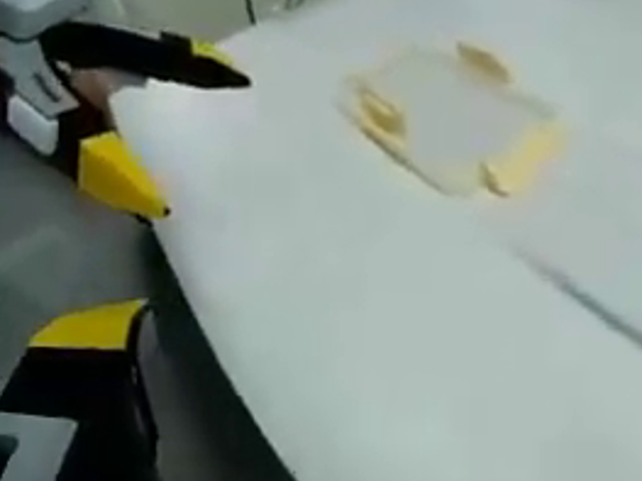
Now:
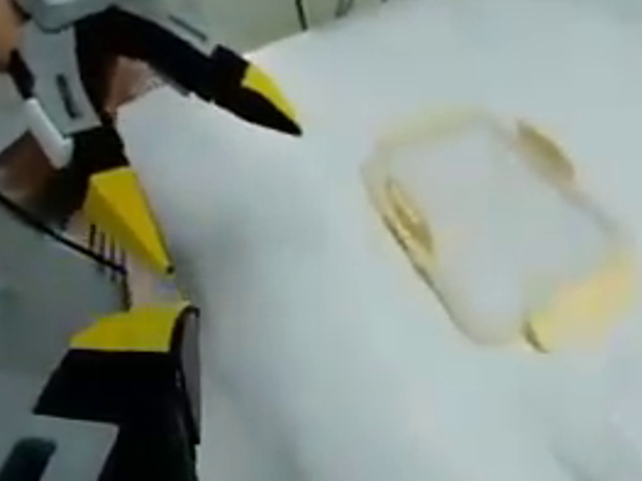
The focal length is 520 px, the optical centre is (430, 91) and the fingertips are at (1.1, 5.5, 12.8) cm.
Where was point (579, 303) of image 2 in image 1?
[527, 161]
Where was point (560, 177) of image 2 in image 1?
[499, 82]
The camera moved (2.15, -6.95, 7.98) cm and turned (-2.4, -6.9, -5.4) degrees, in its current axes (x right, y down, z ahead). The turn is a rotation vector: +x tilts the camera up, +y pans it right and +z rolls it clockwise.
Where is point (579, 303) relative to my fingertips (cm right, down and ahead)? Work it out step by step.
Same point in image 1: (527, 161)
Lens distortion: too large to triangulate
Estimated depth ~ 24.2 cm
Right of the camera ~ 7.6 cm
Down from the camera ~ 10.8 cm
Offset = (right, down, depth) - fingertips = (7.6, 10.8, 24.2) - (1.1, 5.5, 12.8) = (6.5, 5.3, 11.4) cm
Would the fingertips close on that exact spot? no
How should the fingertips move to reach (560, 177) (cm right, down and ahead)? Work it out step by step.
Same point in image 1: (499, 82)
Lens distortion: small
Corrected for the turn = (499, 82) rotated by (2.4, 6.9, 5.4) degrees = (566, 69)
Shift in y = 69 - 177 = -108 px
Pixels from centre = 69 - 91 = -22 px
Depth = (focal length * move down - pixels from centre * move ahead) / shift = (520 * (-6.95) - (-22) * 7.98) / (-108) = (-3614 - (-175.56)) / (-108) = -3438.44 / (-108) = 31.8 cm
Right of the camera ~ 8.2 cm
Down from the camera ~ 5.4 cm
Offset = (right, down, depth) - fingertips = (8.2, 5.4, 31.8) - (1.1, 5.5, 12.8) = (7.1, -0.1, 19.0) cm
Would the fingertips close on that exact spot? no
